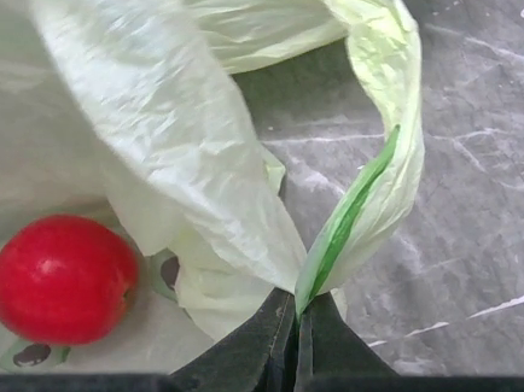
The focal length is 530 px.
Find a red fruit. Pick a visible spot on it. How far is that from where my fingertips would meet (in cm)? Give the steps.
Where the fingertips would meet: pixel (303, 289), depth ≈ 14.9 cm
Red fruit: pixel (62, 279), depth ≈ 27.2 cm
Ahead = object depth - fingertip depth = 27.2 - 14.9 = 12.3 cm
Right of the fingertips ≈ -13.0 cm
Down from the fingertips ≈ 1.1 cm
Total distance = √(ahead² + right² + down²) = √(12.3² + (-13.0)² + 1.1²) = 17.9 cm
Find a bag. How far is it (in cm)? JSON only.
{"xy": [104, 93], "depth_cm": 13.3}
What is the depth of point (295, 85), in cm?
36.0
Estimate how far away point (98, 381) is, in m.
0.033
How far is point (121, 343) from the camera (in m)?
0.324
